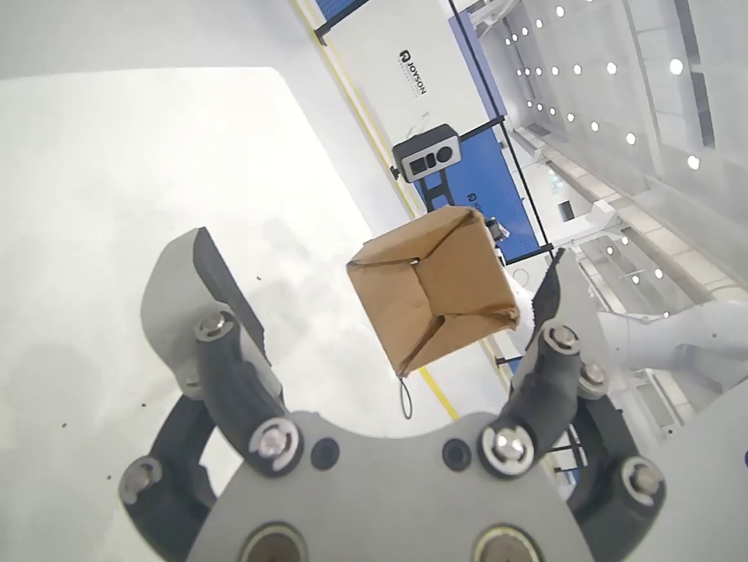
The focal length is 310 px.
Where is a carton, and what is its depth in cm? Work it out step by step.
Location: (431, 289)
Opposite edges: (368, 316), (498, 259)
Span in pixels = √((498 − 368)² + (316 − 259)²) = 142 px
True span ≈ 8.5 cm
Depth = focal length × true span / span in pixels = 310 × 8.5 / 142 = 18.6 cm
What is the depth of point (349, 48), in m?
2.759
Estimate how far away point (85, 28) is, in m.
0.858
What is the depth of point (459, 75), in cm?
269.2
